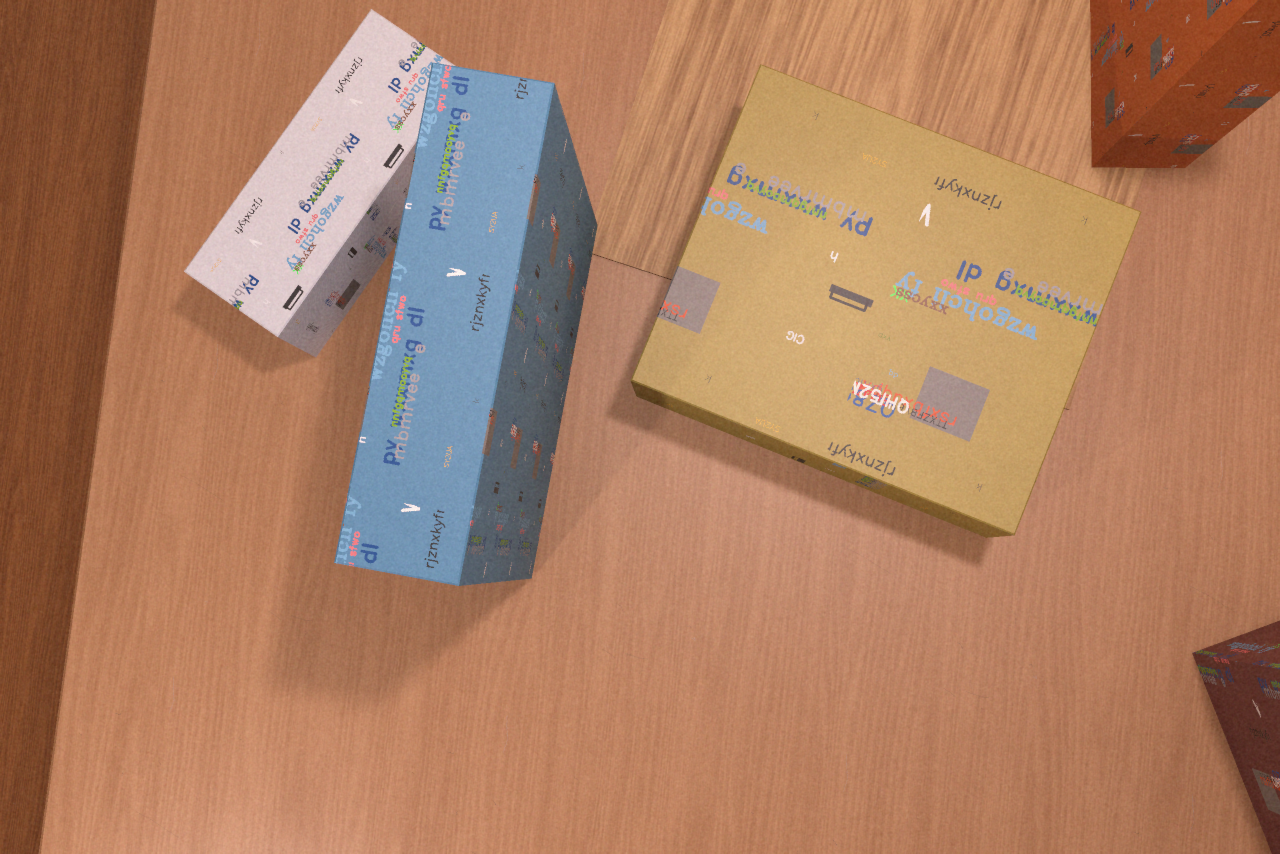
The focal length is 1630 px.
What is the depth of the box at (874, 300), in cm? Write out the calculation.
Real size ≈ 21.5 cm
Edges: (693, 229), (1075, 379)
Size in pixels = √((1075 - 693)² + (379 - 229)²) = 410 px
Depth = focal length × real size / size in pixels = 1630 × 21.5 / 410 = 85.5 cm
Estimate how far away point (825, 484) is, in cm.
94.3
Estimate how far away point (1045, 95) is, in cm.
95.4
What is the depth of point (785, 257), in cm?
86.5
